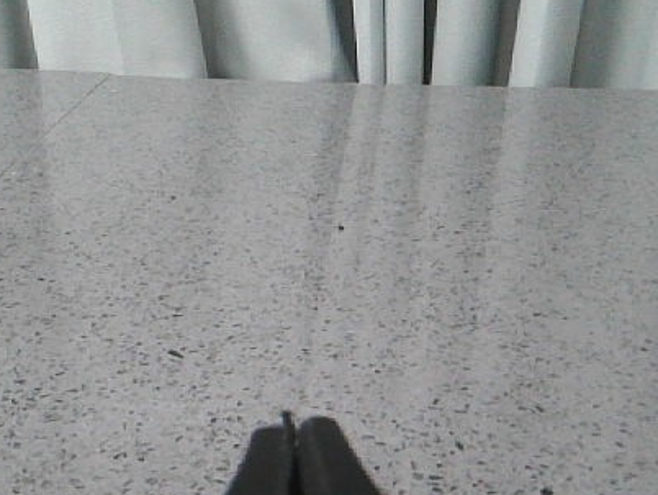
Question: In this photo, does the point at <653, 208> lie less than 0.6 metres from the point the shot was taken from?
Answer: yes

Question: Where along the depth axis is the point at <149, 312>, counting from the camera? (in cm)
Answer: Depth: 29.8 centimetres.

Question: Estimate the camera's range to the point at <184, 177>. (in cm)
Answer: Around 42.3 centimetres.

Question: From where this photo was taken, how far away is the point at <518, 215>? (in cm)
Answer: About 39.0 centimetres.

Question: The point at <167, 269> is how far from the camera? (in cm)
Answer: It's about 32.9 centimetres away.

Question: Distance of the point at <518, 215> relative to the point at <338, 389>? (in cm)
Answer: approx 16.9 centimetres

